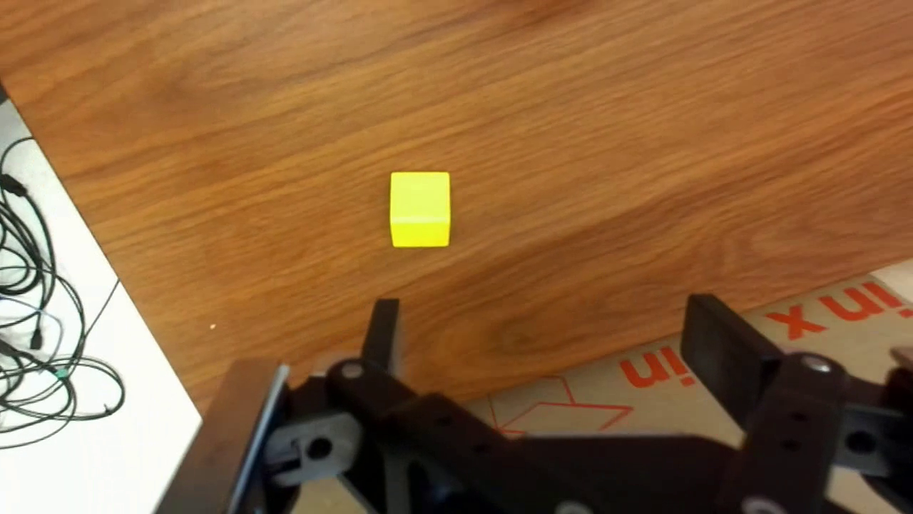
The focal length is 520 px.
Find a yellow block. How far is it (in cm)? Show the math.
Location: (419, 188)
Endpoints: (420, 172), (420, 246)
Span in the image = 246 - 172 = 74 px
Actual span ≈ 3.7 cm
Depth = focal length × actual span / span in the image = 520 × 3.7 / 74 = 26.0 cm
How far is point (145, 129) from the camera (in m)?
0.251
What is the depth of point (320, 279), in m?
0.280
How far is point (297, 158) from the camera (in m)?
0.259
